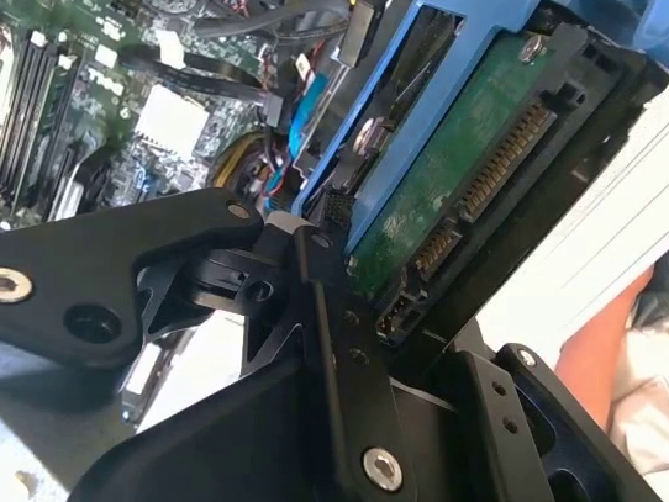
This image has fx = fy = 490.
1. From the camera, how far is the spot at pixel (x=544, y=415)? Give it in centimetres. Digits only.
10.4
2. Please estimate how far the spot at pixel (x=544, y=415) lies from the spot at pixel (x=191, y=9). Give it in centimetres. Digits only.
34.3
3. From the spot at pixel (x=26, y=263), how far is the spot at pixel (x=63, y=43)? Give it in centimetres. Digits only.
35.5
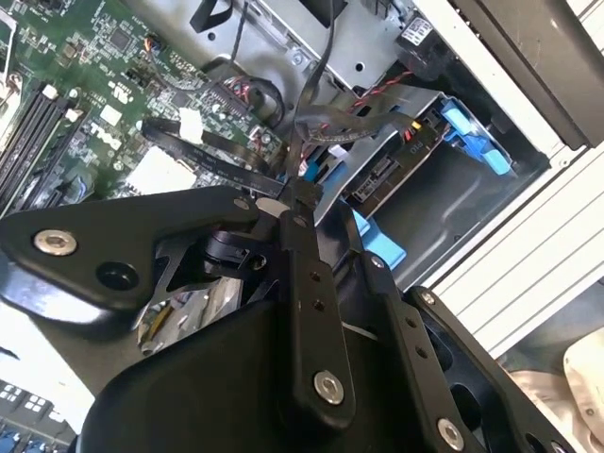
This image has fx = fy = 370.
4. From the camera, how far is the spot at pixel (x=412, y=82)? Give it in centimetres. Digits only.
22.4
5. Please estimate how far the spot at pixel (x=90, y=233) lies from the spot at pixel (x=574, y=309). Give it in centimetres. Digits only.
83.3
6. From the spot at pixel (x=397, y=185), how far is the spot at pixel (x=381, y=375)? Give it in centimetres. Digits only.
13.9
